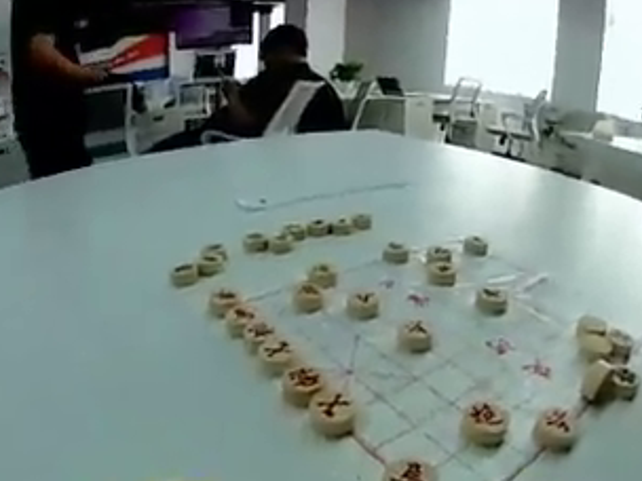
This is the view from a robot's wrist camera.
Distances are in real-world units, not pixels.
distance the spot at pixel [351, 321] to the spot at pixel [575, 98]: 483cm
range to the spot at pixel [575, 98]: 403cm
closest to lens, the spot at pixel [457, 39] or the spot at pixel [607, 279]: the spot at pixel [607, 279]
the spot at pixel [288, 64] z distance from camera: 206cm
